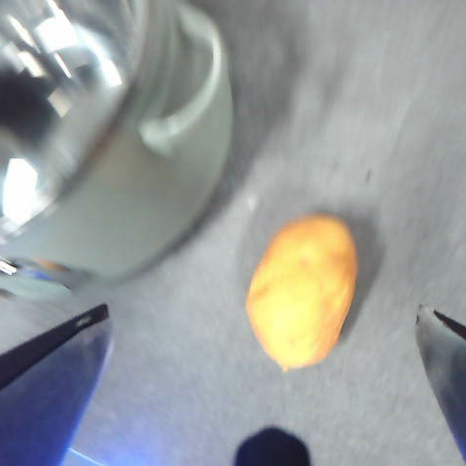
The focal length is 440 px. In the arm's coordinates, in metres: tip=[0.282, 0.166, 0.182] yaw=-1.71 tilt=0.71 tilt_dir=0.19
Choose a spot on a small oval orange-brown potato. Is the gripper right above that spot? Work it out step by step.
Small oval orange-brown potato: at (302, 286)
Where the gripper would land: (321, 338)
Error right in the image: about -0.009 m
Error up in the image: about 0.027 m
Image right, in the arm's axes = (cos(yaw), sin(yaw)) = (cos(-1.71), sin(-1.71)) = (-0.139, -0.990)
Image up, in the arm's axes = (-sin(yaw), cos(yaw)) = (0.990, -0.139)
Move = error right * image right + error up * image up = -0.009 * (-0.139, -0.990) + 0.027 * (0.990, -0.139) = (0.028, 0.005) m
Target = tip + move = (0.282, 0.166) + (0.028, 0.005) = (0.310, 0.171) m
Distance to move = sqrt(0.028^2 + 0.005^2) = 0.028 m
Lined up (within 0.02 m)? 0.028 >= 0.02, so no
